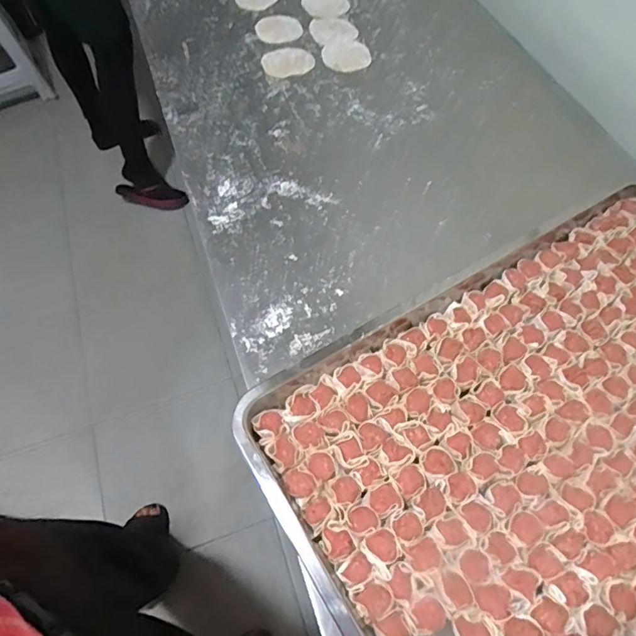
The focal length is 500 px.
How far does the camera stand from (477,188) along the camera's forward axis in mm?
673

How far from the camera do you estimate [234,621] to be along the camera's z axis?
44.52 inches

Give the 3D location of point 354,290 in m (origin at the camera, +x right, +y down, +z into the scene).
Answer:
(0.045, -0.033, 0.615)

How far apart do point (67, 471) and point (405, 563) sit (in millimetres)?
1166

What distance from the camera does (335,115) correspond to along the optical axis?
0.77 metres

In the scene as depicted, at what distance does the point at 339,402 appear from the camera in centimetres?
50.7

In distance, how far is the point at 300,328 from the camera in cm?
59.0

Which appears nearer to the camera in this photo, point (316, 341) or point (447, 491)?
point (447, 491)

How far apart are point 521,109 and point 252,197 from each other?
1.383 ft

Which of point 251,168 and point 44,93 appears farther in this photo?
point 44,93

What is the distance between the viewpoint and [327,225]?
0.66 meters

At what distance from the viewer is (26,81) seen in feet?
6.29

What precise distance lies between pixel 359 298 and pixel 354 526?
0.27 metres

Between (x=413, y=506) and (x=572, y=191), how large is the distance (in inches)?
17.54

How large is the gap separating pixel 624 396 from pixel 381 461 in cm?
25.4

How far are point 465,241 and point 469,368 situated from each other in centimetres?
19.2

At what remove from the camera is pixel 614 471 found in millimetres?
467

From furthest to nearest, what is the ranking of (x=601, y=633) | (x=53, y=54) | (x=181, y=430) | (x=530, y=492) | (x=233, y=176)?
(x=53, y=54)
(x=181, y=430)
(x=233, y=176)
(x=530, y=492)
(x=601, y=633)

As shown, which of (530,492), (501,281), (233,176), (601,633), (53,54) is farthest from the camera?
(53,54)

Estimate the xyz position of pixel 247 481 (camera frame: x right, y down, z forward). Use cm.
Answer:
(-17.9, 41.7, 128.9)

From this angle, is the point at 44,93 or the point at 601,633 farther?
the point at 44,93

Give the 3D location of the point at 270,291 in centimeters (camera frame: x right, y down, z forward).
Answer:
(-5.8, -3.3, 61.5)

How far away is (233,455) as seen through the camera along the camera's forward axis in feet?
4.37
